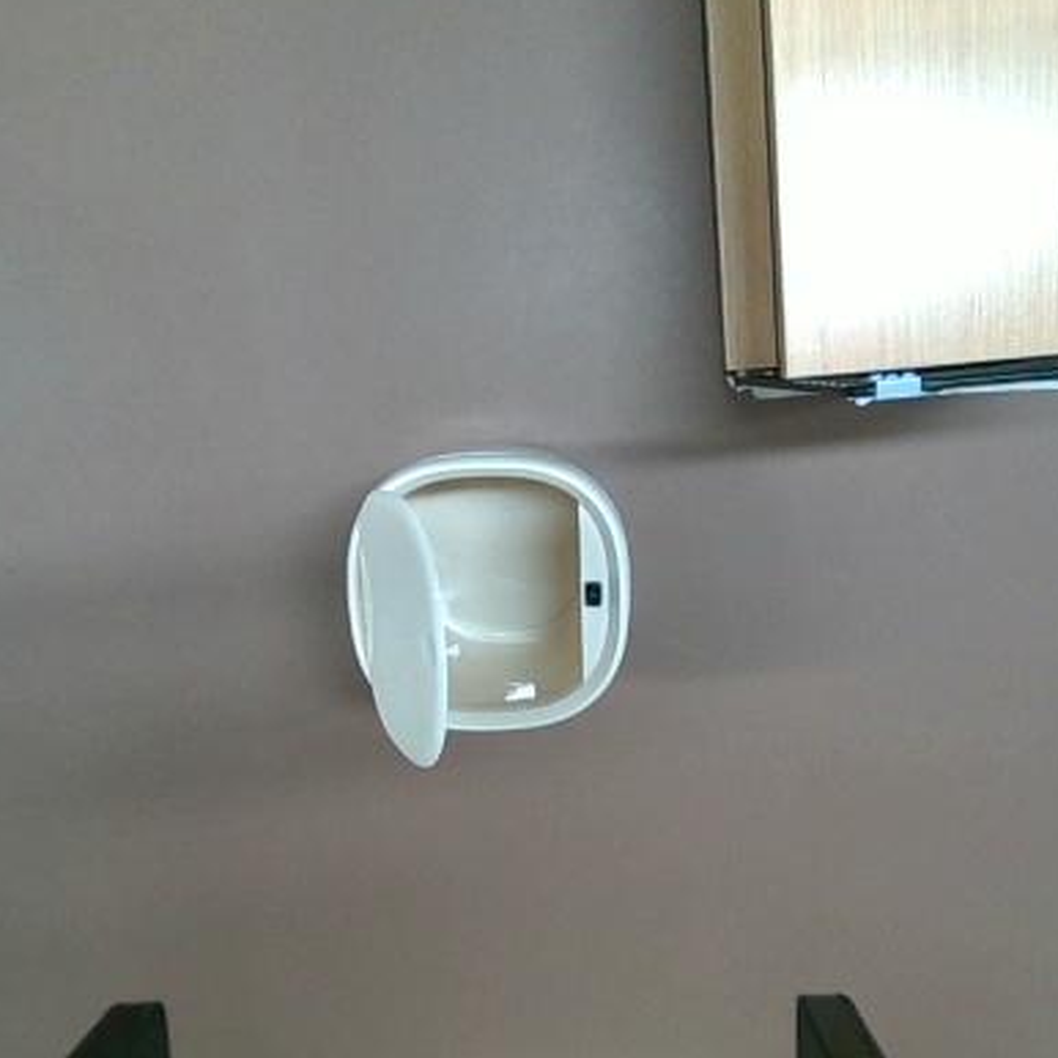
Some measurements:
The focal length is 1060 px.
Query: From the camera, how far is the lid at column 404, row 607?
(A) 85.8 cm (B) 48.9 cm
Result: (B) 48.9 cm
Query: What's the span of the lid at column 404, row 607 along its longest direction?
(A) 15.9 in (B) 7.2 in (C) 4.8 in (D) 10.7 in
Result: (C) 4.8 in
